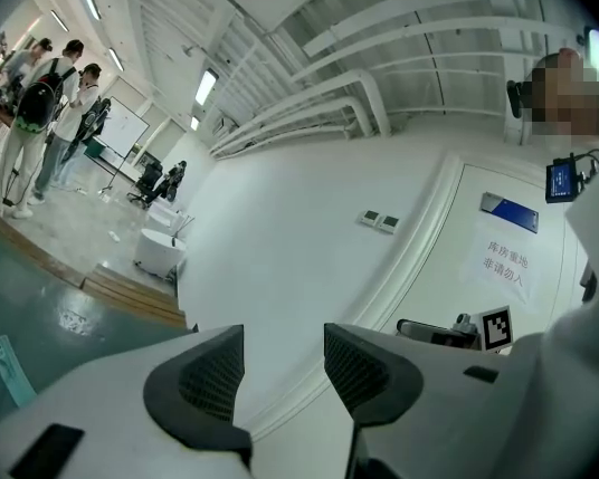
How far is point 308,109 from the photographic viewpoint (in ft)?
4.417

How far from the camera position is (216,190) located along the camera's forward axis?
3129mm

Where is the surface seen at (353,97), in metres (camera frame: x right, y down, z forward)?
(0.412, -1.032, 1.006)

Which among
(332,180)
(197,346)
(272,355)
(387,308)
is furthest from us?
(332,180)

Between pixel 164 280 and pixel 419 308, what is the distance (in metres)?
2.694

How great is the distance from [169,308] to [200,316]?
0.475 metres

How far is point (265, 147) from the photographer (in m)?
2.657

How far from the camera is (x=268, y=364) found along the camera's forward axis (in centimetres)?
72.8

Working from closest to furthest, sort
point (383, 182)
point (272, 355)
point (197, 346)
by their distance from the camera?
1. point (197, 346)
2. point (272, 355)
3. point (383, 182)

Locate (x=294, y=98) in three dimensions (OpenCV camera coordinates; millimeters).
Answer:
(-22, -1296, 1296)

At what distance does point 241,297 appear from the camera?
109.7cm

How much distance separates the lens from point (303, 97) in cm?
123.5

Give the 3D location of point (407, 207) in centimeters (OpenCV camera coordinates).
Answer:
(53.7, -16.2, 76.8)

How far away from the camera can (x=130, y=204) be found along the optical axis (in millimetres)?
2645

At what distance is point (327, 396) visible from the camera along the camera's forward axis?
1.729 feet

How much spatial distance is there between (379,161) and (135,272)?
275.4 centimetres

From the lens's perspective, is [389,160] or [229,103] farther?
[229,103]

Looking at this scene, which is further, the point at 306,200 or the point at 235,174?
the point at 235,174

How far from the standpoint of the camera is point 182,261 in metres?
2.247

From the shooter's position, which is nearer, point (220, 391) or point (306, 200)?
point (220, 391)

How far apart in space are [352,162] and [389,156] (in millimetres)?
270

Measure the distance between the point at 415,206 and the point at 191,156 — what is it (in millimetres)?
5660

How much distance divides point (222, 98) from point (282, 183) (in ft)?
7.377
